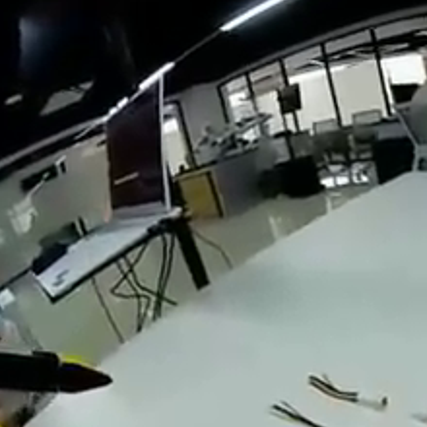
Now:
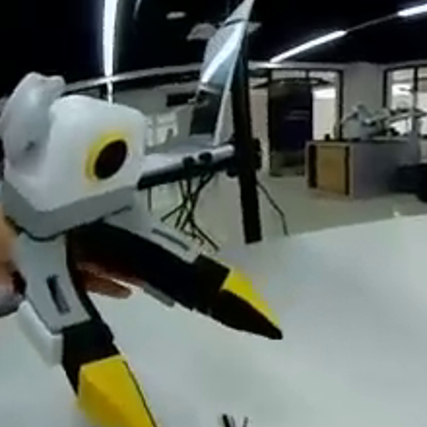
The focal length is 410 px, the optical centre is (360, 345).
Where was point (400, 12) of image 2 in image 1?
[223, 27]
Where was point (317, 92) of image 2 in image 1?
[163, 128]
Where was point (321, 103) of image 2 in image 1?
[168, 138]
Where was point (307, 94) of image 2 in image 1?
[154, 134]
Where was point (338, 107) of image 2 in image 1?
[184, 136]
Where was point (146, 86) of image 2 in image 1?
[0, 179]
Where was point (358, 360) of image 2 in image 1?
[362, 318]
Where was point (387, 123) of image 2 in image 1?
[236, 136]
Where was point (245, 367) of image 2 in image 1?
[295, 350]
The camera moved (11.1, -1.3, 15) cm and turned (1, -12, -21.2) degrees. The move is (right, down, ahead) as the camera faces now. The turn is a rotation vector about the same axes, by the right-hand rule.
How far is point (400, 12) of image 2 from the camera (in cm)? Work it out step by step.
Same point in image 1: (223, 27)
Lens distortion: too large to triangulate
Estimated depth ≈ 380.5 cm
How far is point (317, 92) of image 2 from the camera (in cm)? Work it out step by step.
Same point in image 1: (163, 128)
Lens distortion: too large to triangulate
Estimated depth ≈ 557.2 cm
